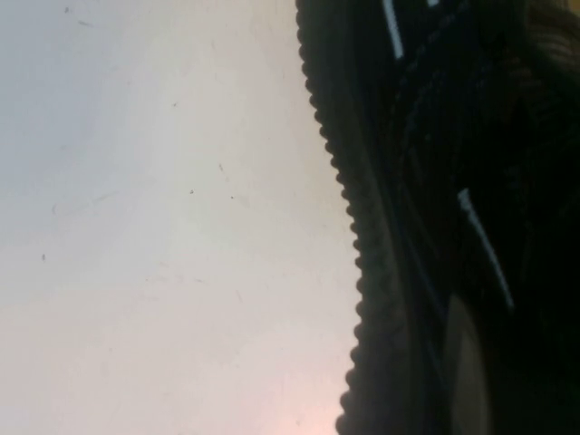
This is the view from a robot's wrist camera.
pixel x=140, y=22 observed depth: 33.8 centimeters
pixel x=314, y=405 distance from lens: 36.3 centimeters
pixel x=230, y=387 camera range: 34.5 centimeters
